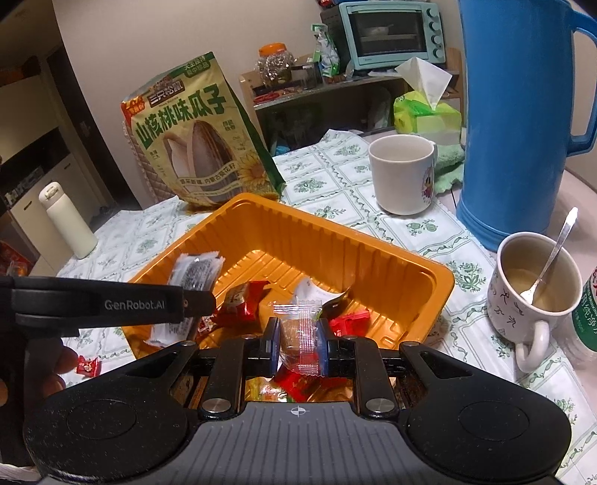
depth of pixel [448, 343]
Report lengths in inches. Roughly is fine.
Answer: It's roughly 8 in from the lens.
Where along the depth axis is pixel [212, 357], counting from the camera, in inches? Roughly is fine.
Answer: 3 in or so.
whats closer to the camera pixel [237, 38] or pixel [366, 90]
Answer: Pixel [237, 38] is closest.
Is the camera more than 20 in away from pixel [371, 108]?
Answer: yes
Depth of pixel [416, 62] from the viewer, in inches? Roughly is fine.
Answer: About 15 in.
Depth to pixel [489, 326], please. Report lengths in inches. Roughly is fine.
Answer: Looks like 8 in.
Please estimate how far pixel [212, 357] lies from pixel [371, 108]. Report lengths in inches. Roughly is fine.
Answer: It's about 52 in.
